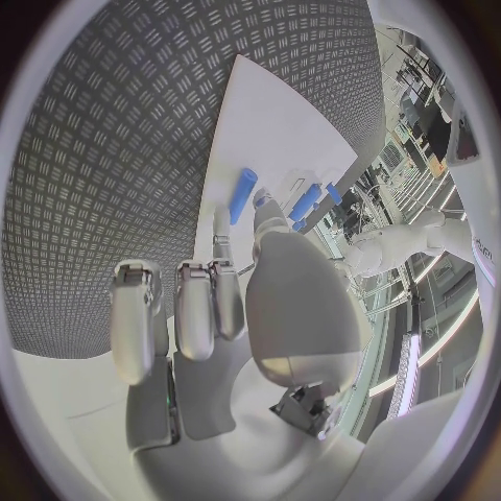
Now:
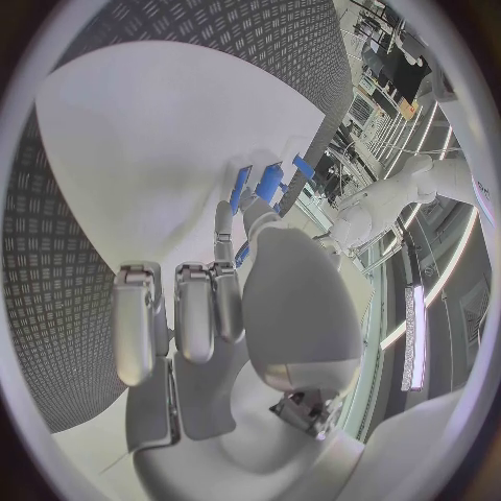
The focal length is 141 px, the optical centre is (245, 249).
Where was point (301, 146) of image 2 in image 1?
[334, 177]
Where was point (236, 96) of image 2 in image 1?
[310, 131]
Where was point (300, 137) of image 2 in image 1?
[335, 169]
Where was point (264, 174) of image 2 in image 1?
[309, 188]
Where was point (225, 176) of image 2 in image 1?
[286, 180]
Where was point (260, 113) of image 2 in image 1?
[317, 145]
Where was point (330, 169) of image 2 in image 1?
[352, 206]
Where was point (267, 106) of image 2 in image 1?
[322, 142]
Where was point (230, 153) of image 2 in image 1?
[294, 165]
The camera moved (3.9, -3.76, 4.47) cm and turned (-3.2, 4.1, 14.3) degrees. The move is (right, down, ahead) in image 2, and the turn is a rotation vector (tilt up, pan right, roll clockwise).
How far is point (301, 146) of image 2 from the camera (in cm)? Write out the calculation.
Match in image 1: (334, 177)
Lens distortion: too large to triangulate
Depth ≈ 22.9 cm
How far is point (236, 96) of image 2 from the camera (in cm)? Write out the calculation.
Match in image 1: (310, 131)
Lens distortion: too large to triangulate
Depth ≈ 7.4 cm
